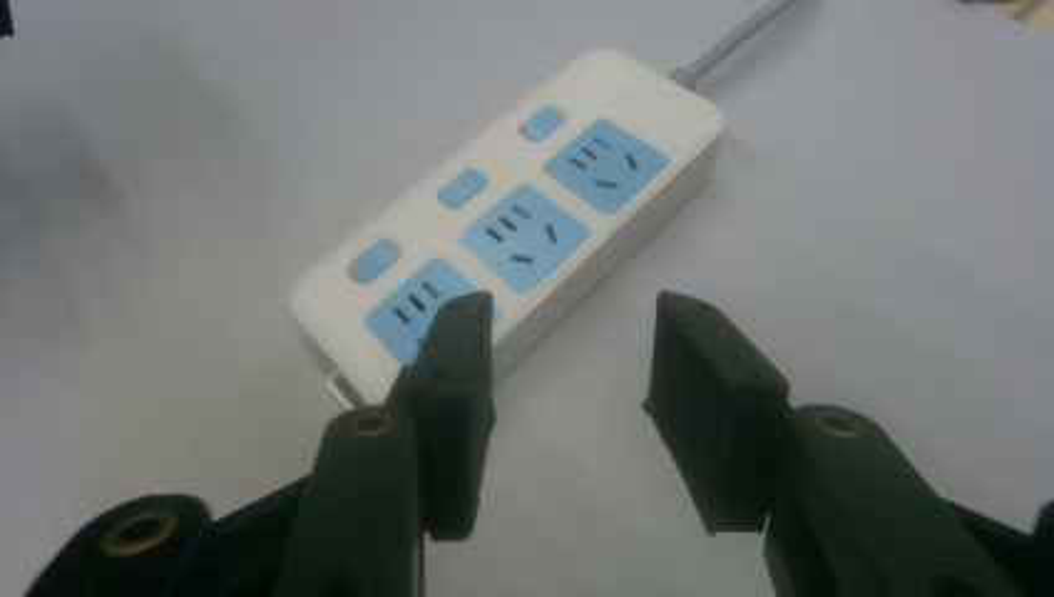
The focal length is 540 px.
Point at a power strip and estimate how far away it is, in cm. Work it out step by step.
Position in the image: (518, 225)
Edges: (341, 372), (693, 95)
Apparent span = sqrt((693 - 341)^2 + (372 - 95)^2) = 448 px
Real span: about 16.5 cm
Depth = focal length * real span / apparent span = 540 * 16.5 / 448 = 19.9 cm
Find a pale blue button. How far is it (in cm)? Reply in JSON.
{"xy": [379, 254], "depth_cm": 18.8}
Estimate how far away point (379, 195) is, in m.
0.237
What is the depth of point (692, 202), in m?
0.221
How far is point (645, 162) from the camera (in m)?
0.196
